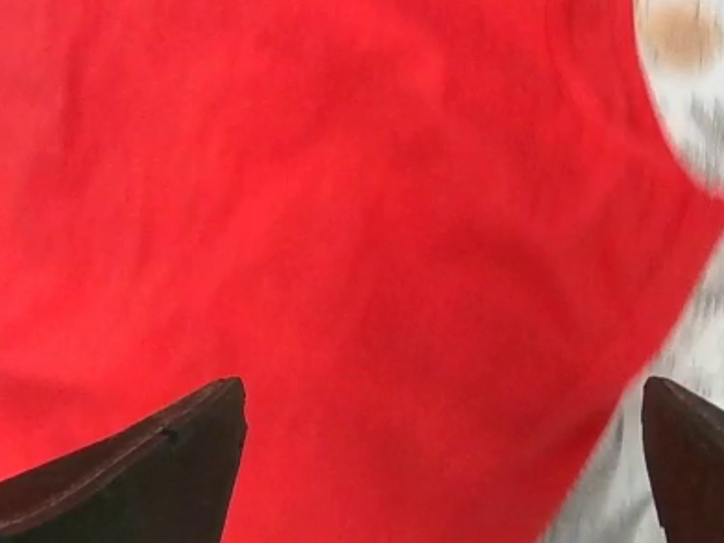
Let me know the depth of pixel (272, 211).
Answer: Roughly 12.2 in from the viewpoint.
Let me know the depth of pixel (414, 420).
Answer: Roughly 11.1 in from the viewpoint.
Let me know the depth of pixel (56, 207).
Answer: Roughly 13.1 in from the viewpoint.
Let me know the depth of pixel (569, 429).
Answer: Roughly 10.5 in from the viewpoint.
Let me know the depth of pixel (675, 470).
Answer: Roughly 4.8 in from the viewpoint.
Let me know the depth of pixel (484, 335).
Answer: Roughly 10.9 in from the viewpoint.
